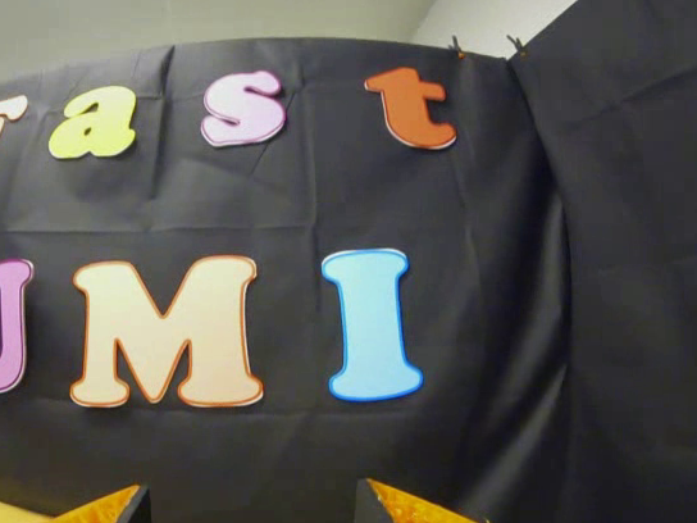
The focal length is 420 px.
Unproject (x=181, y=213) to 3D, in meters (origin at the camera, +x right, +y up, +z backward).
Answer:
(-0.328, 0.115, -0.765)

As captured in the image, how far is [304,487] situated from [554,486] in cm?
59.3

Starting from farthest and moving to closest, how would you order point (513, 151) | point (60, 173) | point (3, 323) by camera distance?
point (513, 151)
point (60, 173)
point (3, 323)

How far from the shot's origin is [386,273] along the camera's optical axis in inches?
30.93

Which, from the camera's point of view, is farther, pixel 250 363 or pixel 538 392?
pixel 538 392

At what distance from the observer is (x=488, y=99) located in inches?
37.48

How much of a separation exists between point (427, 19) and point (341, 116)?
1.626 meters

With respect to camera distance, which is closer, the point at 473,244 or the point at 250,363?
the point at 250,363

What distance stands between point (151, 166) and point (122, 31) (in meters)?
1.798

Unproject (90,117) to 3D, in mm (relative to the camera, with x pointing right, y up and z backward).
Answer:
(-593, 425, -797)

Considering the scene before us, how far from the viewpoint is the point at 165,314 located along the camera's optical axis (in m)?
0.691

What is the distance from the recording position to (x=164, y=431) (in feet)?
2.035

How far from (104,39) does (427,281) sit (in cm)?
236.4

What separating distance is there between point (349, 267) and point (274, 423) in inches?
13.97

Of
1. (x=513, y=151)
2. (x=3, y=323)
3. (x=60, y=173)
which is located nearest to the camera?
(x=3, y=323)

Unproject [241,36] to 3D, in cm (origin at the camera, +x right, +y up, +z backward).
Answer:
(-52.4, 152.1, -201.9)

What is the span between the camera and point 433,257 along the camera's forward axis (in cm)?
80.9

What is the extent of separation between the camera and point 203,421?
0.640 meters

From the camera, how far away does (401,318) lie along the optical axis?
0.763 meters

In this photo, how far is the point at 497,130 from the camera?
923mm

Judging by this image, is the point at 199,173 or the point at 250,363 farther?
the point at 199,173

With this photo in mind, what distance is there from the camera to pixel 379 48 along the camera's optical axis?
977 mm

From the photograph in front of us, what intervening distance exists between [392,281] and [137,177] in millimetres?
579
